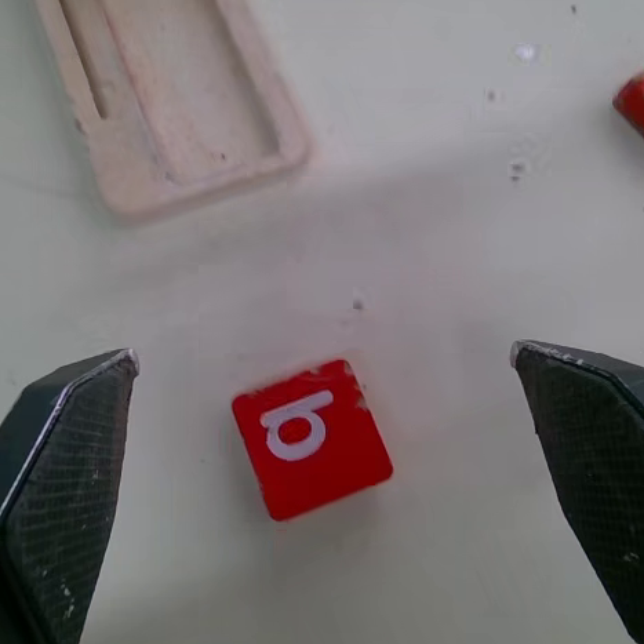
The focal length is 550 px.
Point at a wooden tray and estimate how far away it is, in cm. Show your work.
Position in the image: (186, 117)
Opposite edges: (75, 115), (267, 50)
Size in pixels = √((267 - 75)² + (115 - 50)²) = 203 px
True size ≈ 5.9 cm
Depth = focal length × true size / size in pixels = 550 × 5.9 / 203 = 16.0 cm
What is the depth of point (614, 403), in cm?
7.2
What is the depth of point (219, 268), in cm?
14.3
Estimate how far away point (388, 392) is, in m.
0.130
